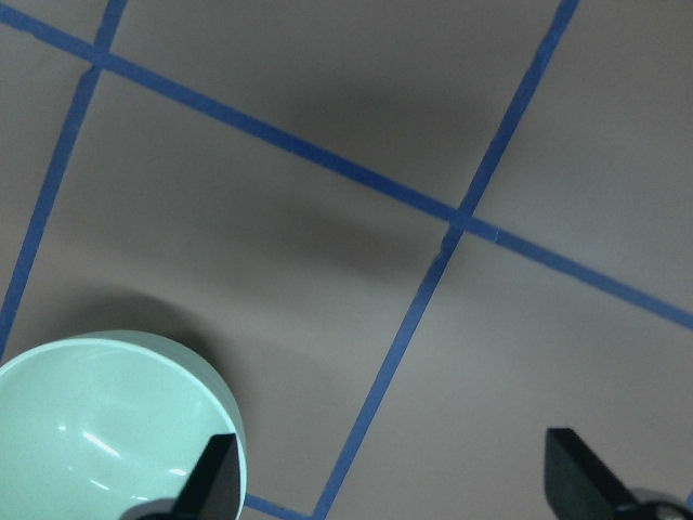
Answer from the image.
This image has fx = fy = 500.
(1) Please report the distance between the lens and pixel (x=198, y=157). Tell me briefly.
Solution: Around 29.8 centimeters.
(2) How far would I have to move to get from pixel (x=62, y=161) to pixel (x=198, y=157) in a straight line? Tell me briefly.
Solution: Just about 8.1 centimeters.
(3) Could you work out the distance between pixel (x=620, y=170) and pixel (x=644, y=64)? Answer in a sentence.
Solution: It comes to 6.2 centimeters.
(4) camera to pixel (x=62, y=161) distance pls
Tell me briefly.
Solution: Estimated at 29.6 centimeters.
